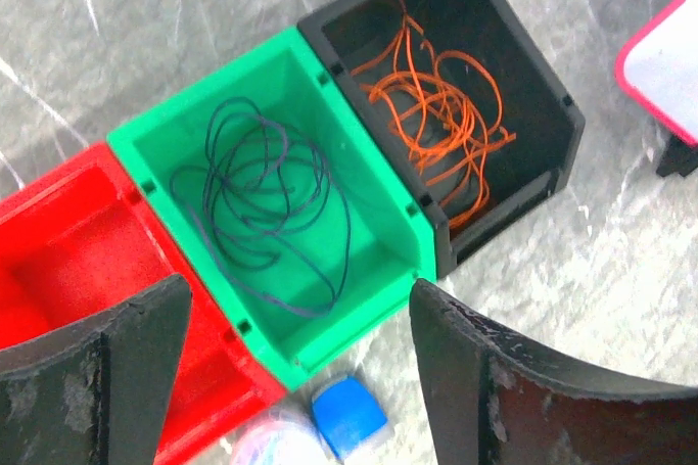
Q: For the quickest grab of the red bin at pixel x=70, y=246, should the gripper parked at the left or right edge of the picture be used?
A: left
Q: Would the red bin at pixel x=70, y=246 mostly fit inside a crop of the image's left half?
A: yes
